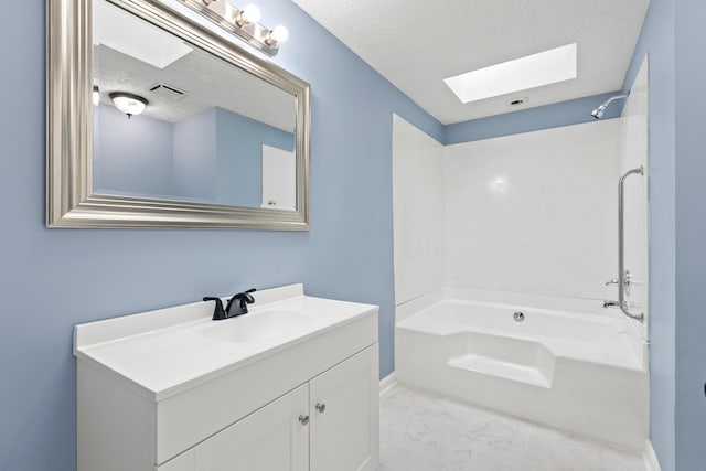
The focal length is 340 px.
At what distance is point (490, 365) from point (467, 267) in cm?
124

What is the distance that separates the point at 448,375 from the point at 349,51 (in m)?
2.40

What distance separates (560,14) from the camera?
73.8 inches

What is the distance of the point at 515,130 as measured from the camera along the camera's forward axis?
3361mm

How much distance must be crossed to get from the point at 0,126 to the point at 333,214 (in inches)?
58.2

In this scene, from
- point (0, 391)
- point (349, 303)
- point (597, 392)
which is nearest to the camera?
point (0, 391)

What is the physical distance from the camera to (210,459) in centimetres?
89

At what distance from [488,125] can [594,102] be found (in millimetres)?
902

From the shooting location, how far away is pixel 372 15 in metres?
1.90

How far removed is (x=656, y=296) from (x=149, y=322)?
2283 millimetres

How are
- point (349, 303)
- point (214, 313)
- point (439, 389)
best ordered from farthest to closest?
point (439, 389)
point (349, 303)
point (214, 313)

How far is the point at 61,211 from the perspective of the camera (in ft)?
3.27

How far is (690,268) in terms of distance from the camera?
1357 mm

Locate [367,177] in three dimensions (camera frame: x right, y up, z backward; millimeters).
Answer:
(108, 424, -2436)

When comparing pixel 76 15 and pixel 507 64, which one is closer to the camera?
pixel 76 15

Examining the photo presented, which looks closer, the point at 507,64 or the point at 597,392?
the point at 597,392

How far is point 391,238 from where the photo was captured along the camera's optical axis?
2.72 meters

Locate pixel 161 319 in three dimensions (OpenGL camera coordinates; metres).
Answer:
(-0.70, -0.31, -1.23)

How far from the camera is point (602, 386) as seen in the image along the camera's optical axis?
2027 millimetres

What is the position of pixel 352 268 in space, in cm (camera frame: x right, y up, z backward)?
(0, -22, -228)

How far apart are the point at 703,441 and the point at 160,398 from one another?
1973mm

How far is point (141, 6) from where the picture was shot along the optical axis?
1181 millimetres

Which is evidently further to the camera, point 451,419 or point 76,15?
point 451,419
